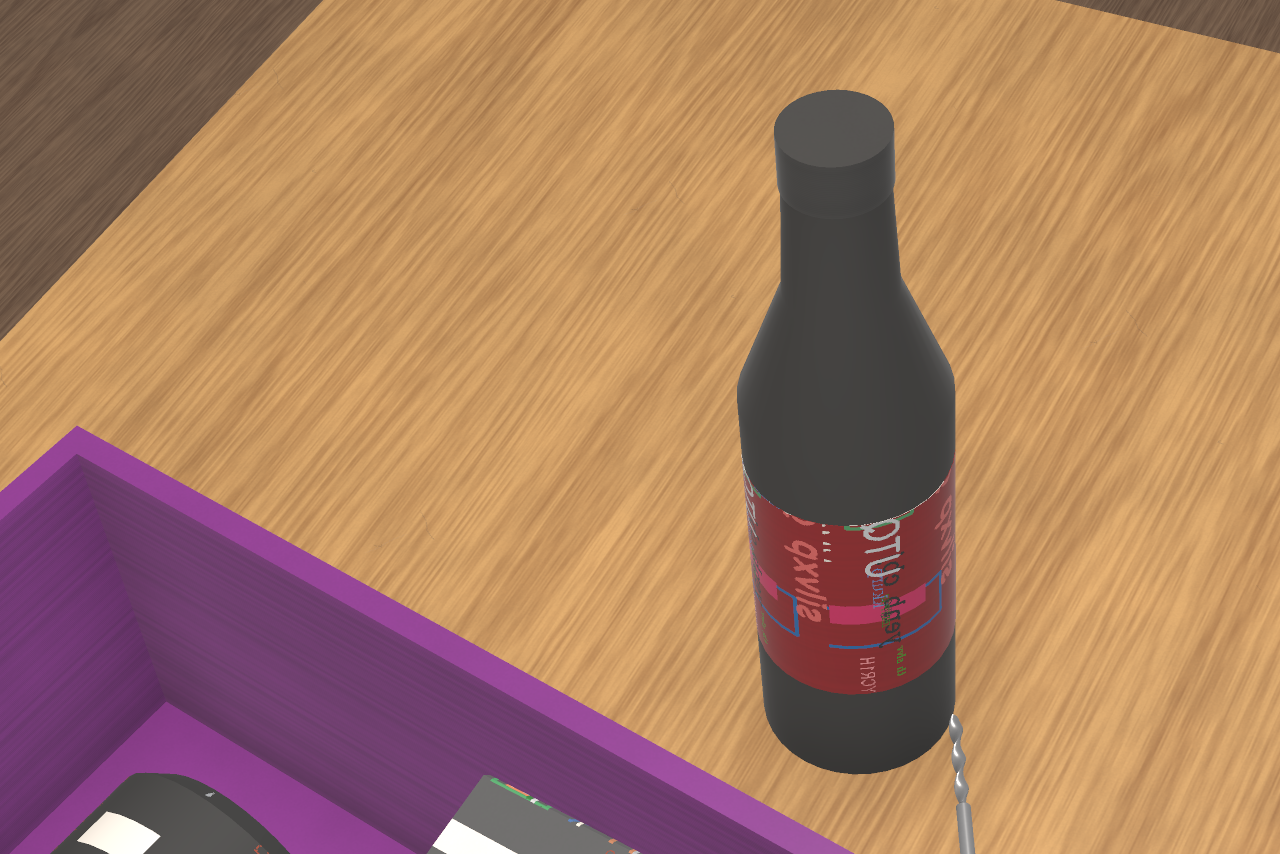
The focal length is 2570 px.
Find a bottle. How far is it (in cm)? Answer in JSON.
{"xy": [849, 460], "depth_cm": 68.6}
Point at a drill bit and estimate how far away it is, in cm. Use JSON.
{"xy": [961, 789], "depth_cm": 77.6}
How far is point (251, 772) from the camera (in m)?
0.80
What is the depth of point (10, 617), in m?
0.75
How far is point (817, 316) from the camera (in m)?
0.67
